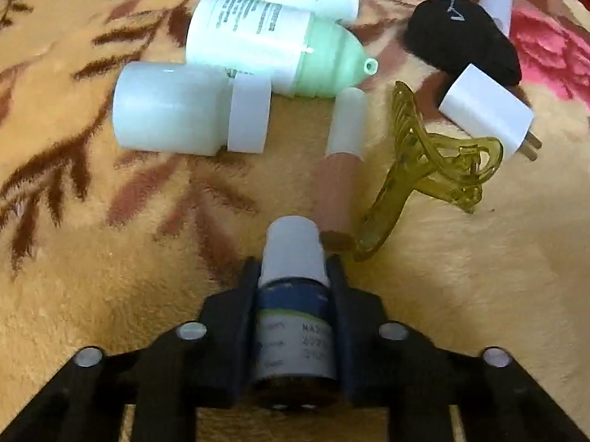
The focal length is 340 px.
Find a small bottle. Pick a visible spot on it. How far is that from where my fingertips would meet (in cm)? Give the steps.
Where the fingertips would meet: at (293, 275), depth ≈ 13.1 cm
Small bottle: at (293, 371), depth ≈ 7.3 cm
Forward = object depth - fingertip depth = 7.3 - 13.1 = -5.8 cm
Right of the fingertips ≈ 0.0 cm
Down from the fingertips ≈ 0.9 cm
Straight-line distance = sqrt(forward^2 + right^2 + down^2) = sqrt((-5.8)^2 + 0.0^2 + 0.9^2) = 5.9 cm
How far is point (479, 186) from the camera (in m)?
0.136
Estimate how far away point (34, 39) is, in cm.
20.3
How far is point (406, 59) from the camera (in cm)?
20.8
